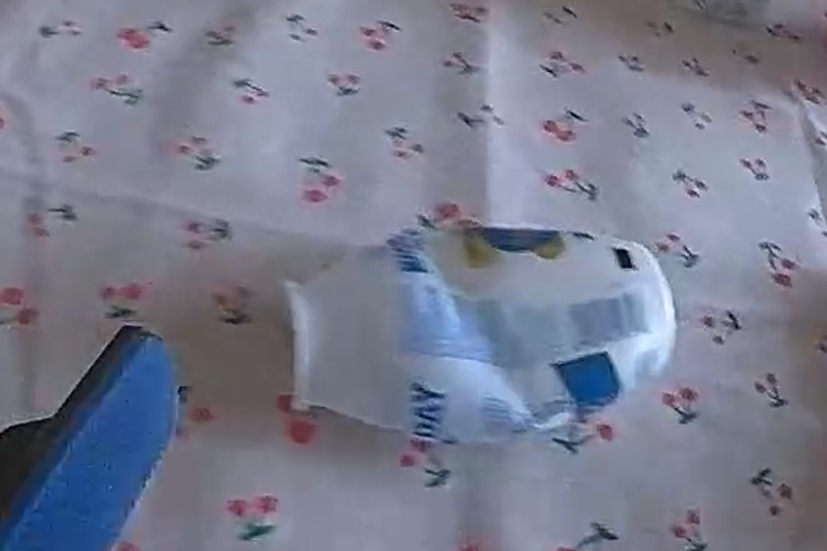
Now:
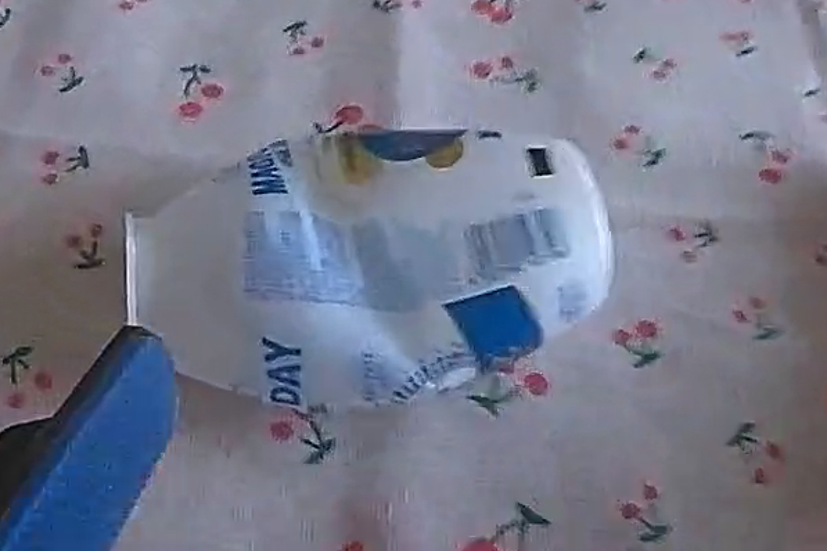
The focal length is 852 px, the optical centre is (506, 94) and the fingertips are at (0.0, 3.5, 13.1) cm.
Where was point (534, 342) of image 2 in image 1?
[613, 397]
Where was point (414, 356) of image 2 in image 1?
[527, 403]
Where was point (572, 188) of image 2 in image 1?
[649, 281]
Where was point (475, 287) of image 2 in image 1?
[577, 352]
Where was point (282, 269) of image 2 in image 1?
[428, 331]
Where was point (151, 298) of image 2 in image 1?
[320, 352]
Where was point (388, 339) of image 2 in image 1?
[508, 389]
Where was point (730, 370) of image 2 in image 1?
[751, 428]
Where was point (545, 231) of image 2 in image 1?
[630, 312]
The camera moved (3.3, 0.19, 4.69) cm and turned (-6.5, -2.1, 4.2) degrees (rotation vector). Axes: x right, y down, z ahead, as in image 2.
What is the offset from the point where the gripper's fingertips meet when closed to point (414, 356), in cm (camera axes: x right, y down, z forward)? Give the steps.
Match in image 1: (527, 403)
Lens distortion: small
With the camera's turn undone = (527, 403) rotated by (6.5, 2.1, -4.2) degrees = (575, 295)
Parallax in x = 575 - 414 = 161 px
Pixels from centre = 575 - 506 = 69 px
Depth = (focal length * move right - pixels from centre * move ahead) / parallax = (852 * 3.3 - 69 * 4.69) / 161 = (2811.6 - 323.61) / 161 = 2487.99 / 161 = 15.5 cm
Right of the camera ~ -1.7 cm
Down from the camera ~ 5.0 cm
Offset = (right, down, depth) - fingertips = (-1.7, 5.0, 15.5) - (0.0, 3.5, 13.1) = (-1.7, 1.5, 2.4) cm
If I closed now, would that point be between the fingertips? no
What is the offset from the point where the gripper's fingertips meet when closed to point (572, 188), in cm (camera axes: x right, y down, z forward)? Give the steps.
Match in image 1: (649, 281)
Lens distortion: small
With the camera's turn undone = (649, 281) rotated by (6.5, 2.1, -4.2) degrees = (688, 171)
Parallax in x = 688 - 572 = 116 px
Pixels from centre = 688 - 506 = 182 px
Depth = (focal length * move right - pixels from centre * move ahead) / parallax = (852 * 3.3 - 182 * 4.69) / 116 = (2811.6 - 853.58) / 116 = 1958.02 / 116 = 16.9 cm
Right of the camera = (x - centre x) * depth / focal length = (572 - 506) * 16.9 / 852 = 1.3 cm
Down from the camera = (y - centre y) * depth / focal length = (188 - 94) * 16.9 / 852 = 1.9 cm
Offset = (right, down, depth) - fingertips = (1.3, 1.9, 16.9) - (0.0, 3.5, 13.1) = (1.3, -1.6, 3.8) cm
If I closed now, would that point be between the fingertips? no
